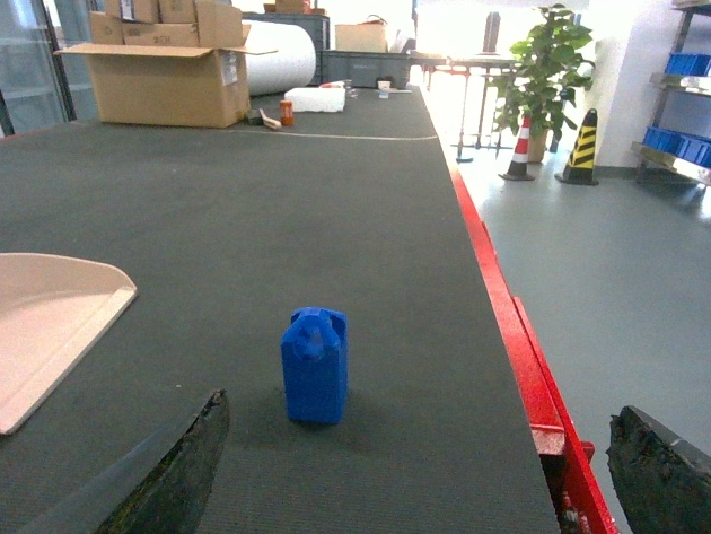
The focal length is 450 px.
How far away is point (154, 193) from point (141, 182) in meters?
0.096

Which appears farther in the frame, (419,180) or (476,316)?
(419,180)

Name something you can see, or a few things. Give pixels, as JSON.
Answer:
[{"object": "potted plant", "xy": [543, 64]}, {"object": "striped cone", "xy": [581, 139]}]

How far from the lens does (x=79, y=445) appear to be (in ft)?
1.142

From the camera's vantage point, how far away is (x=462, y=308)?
0.532 metres

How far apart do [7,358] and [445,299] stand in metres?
0.467

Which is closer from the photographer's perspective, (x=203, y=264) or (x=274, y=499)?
(x=274, y=499)

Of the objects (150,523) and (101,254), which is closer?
(150,523)

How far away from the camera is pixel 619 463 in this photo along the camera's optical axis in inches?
3.37

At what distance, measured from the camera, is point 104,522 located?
0.069 meters

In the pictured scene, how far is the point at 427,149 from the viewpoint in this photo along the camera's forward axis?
4.290 ft

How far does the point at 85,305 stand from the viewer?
52.9 centimetres

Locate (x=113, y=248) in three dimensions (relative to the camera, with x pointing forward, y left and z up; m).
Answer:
(0.684, 0.364, 0.027)

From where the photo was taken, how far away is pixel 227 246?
698mm

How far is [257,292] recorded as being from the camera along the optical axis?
0.569 meters

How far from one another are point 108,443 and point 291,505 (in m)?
0.159

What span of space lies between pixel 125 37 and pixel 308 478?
1.632m

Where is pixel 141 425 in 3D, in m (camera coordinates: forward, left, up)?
(0.367, 0.174, -0.129)
